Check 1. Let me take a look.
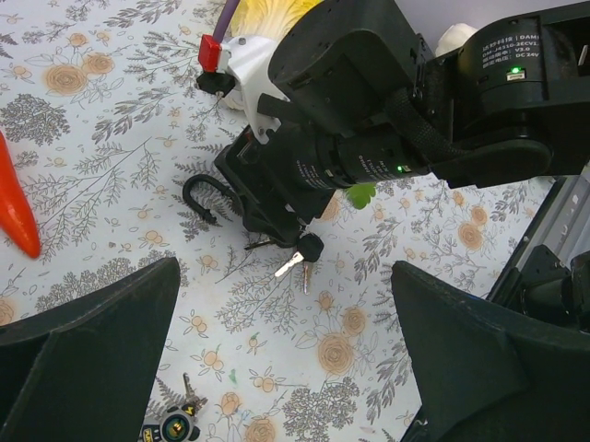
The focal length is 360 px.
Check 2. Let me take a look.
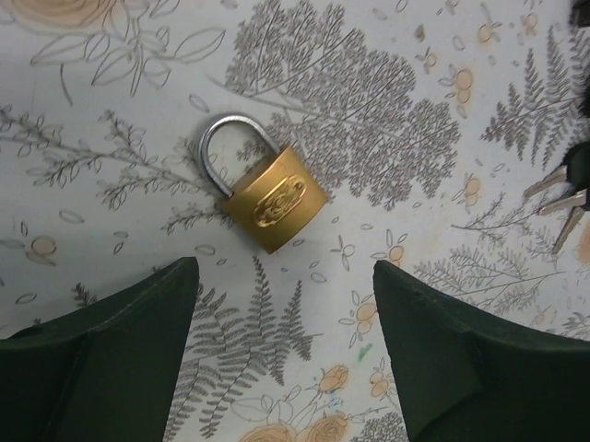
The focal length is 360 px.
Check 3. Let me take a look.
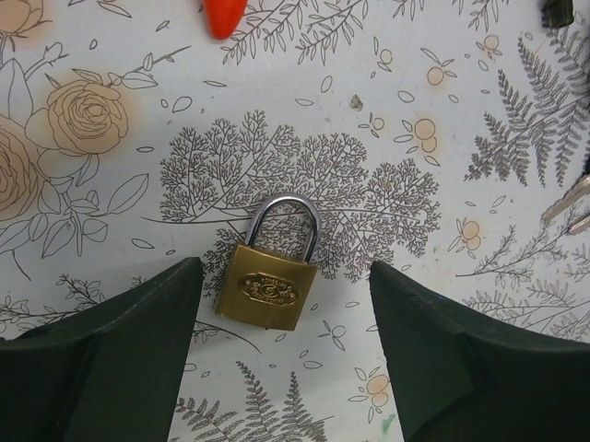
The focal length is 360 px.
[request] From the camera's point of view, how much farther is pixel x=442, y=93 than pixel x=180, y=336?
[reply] About 4.2 centimeters further away.
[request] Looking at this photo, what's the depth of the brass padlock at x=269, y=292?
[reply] Close to 15.4 centimeters.
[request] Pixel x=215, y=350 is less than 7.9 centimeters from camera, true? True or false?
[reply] false
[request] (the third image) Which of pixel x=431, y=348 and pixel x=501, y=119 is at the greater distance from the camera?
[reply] My answer is pixel x=501, y=119.
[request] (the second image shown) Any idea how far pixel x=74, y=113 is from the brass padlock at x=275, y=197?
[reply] Roughly 7.7 centimeters in a straight line.
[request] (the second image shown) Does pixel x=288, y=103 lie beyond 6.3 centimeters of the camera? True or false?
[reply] true
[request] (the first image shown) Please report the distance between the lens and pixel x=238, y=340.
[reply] Depth: 35.0 centimeters.
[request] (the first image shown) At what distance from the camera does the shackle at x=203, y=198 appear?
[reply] Depth: 38.9 centimeters.
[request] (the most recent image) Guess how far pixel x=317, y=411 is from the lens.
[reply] About 18.4 centimeters.
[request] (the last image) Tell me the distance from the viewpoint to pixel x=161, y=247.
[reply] It's about 14.7 centimeters away.
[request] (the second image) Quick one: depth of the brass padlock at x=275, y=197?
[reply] 14.6 centimeters.
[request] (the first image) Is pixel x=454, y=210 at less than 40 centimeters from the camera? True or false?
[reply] false
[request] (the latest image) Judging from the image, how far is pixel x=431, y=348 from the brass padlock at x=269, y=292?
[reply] It's about 8.0 centimeters.
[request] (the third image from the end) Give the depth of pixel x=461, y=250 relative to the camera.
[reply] Looks like 47.9 centimeters.
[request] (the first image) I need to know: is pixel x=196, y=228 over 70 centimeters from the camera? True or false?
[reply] false
